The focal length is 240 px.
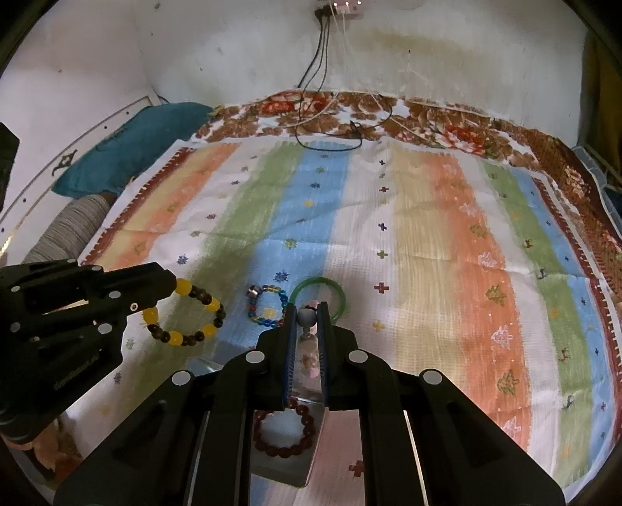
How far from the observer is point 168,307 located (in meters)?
0.310

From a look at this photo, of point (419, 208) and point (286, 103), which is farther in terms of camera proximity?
point (286, 103)

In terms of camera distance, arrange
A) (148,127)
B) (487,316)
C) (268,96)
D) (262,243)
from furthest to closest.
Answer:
(268,96), (148,127), (262,243), (487,316)

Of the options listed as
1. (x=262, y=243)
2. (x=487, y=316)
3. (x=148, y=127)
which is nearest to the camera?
(x=487, y=316)

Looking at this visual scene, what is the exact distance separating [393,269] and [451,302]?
0.097 metres

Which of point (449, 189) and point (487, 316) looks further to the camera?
point (449, 189)

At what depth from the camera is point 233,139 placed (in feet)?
2.279

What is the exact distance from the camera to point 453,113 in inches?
25.34

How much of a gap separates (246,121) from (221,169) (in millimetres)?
332

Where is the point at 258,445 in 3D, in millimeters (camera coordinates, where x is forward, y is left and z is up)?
(189, 55, -201)

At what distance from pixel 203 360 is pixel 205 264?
0.165 meters

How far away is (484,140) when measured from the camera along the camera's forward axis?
569 mm

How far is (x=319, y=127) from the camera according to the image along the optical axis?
0.687 meters

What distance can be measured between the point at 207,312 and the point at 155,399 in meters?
0.274

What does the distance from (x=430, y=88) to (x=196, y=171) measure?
862mm

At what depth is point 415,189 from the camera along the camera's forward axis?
1.483 feet

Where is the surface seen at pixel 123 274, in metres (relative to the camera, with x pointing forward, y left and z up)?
(0.108, 0.110, -0.012)

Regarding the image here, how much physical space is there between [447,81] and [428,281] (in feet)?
2.675

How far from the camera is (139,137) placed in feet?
2.007

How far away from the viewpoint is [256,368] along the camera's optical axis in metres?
0.071

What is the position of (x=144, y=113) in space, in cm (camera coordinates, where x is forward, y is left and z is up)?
(74.5, 75.4, 63.7)

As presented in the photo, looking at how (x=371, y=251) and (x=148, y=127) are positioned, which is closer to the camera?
(x=371, y=251)

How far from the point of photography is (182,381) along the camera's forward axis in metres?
0.061
